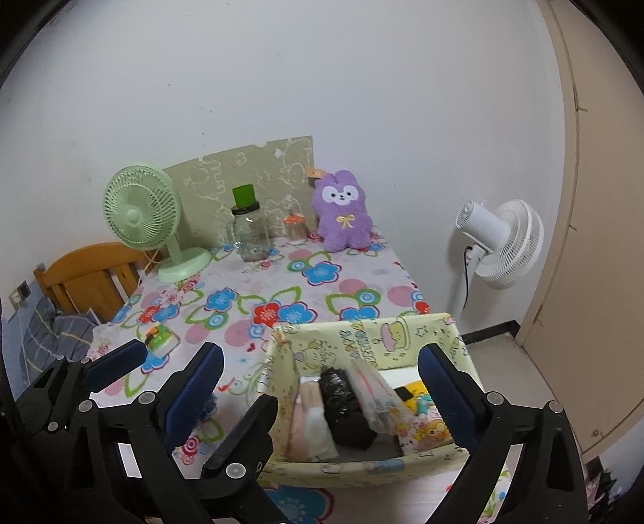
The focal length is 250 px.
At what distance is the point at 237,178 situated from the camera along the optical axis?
2.091 feet

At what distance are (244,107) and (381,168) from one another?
0.42m

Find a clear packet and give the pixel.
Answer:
(374, 395)

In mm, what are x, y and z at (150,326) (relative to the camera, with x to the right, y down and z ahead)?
(-358, 106, 429)

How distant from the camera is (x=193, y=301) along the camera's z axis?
0.50m

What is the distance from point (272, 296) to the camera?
479 mm

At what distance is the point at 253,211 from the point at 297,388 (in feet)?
1.38

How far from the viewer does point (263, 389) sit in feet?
0.64

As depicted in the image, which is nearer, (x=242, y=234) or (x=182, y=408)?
(x=182, y=408)

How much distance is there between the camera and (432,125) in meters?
0.58

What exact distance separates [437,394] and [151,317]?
56.6 centimetres

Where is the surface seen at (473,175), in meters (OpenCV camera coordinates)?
(0.507, -0.335, 0.658)

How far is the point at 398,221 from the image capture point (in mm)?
737

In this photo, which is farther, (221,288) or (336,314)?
(221,288)

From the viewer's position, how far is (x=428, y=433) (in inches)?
6.81

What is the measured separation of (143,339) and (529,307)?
1.55 m

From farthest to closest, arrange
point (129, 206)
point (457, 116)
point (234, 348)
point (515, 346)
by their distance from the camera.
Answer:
point (515, 346)
point (457, 116)
point (129, 206)
point (234, 348)

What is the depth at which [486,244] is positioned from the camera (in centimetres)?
59.8
